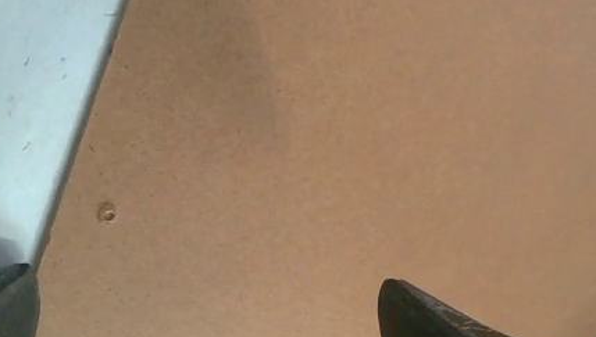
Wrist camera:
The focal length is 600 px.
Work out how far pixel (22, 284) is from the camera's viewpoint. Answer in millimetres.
127
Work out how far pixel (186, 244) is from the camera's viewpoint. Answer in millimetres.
185
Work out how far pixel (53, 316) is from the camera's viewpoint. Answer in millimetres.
152
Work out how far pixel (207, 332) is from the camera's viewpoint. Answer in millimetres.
201
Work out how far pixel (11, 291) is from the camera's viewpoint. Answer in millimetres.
121
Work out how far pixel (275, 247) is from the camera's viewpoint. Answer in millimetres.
219
